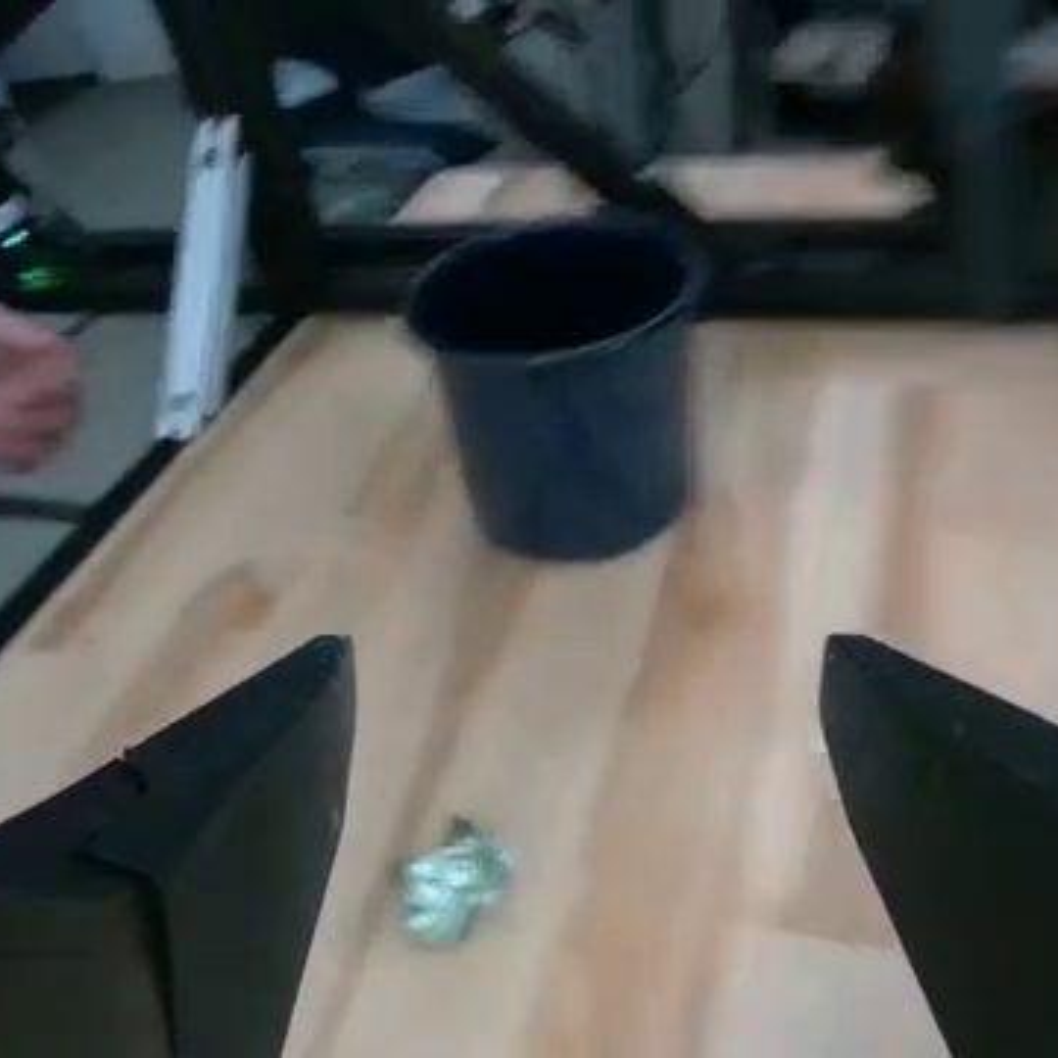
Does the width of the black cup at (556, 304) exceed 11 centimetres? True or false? false
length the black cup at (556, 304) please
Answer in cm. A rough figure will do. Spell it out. twelve centimetres
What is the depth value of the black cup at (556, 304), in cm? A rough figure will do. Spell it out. thirty-five centimetres
